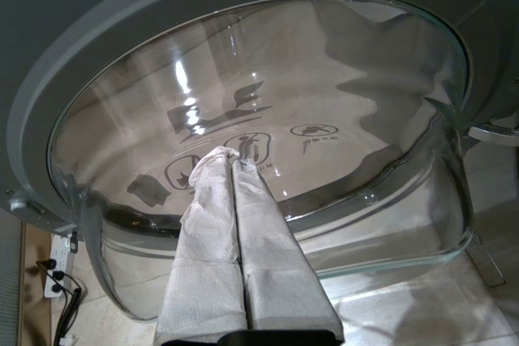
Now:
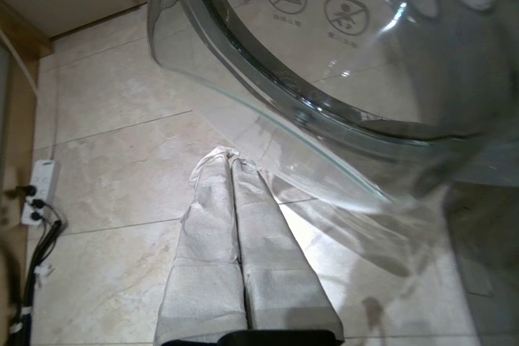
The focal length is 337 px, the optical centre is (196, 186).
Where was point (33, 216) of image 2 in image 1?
[55, 288]
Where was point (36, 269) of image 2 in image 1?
[61, 341]
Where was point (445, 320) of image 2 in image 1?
[470, 318]
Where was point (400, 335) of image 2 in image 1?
[429, 344]
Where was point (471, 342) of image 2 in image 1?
[504, 338]
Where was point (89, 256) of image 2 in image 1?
[110, 319]
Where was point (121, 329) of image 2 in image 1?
out of view
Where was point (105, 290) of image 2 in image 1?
out of view
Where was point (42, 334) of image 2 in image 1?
out of view
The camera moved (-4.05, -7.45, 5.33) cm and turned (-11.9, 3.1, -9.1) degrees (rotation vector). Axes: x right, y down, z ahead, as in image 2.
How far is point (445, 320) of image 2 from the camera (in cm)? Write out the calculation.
In image 1: (470, 318)
Lens distortion: too large to triangulate
Depth by eye ≈ 66.4 cm
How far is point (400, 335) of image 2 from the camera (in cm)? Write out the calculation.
In image 1: (429, 344)
Lens distortion: small
With the camera's turn undone = (429, 344) rotated by (11.9, -3.1, 9.1) degrees = (367, 291)
Parallax in y = 291 − 335 = -44 px
Pixels from centre = 291 − 186 = 105 px
Depth = (focal length × move down − pixels from centre × move ahead) / parallax = (337 × (-7.45) − 105 × 5.33) / (-44) = (-2510.65 − 559.65) / (-44) = -3070.3 / (-44) = 69.8 cm
